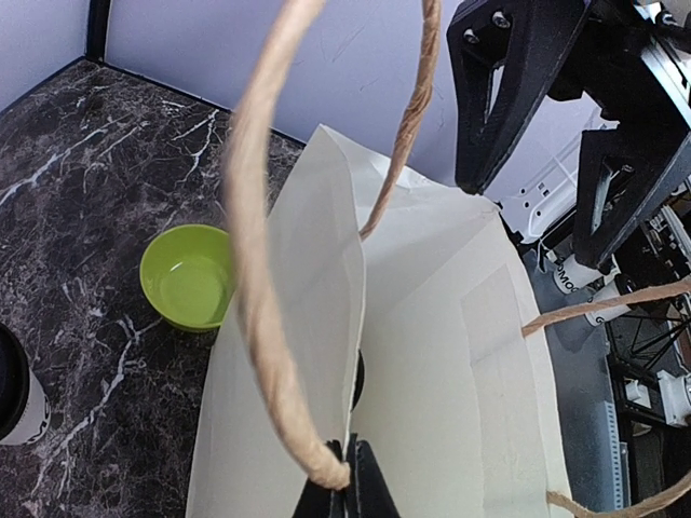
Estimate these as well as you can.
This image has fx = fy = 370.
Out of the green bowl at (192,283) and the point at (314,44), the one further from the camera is the point at (314,44).
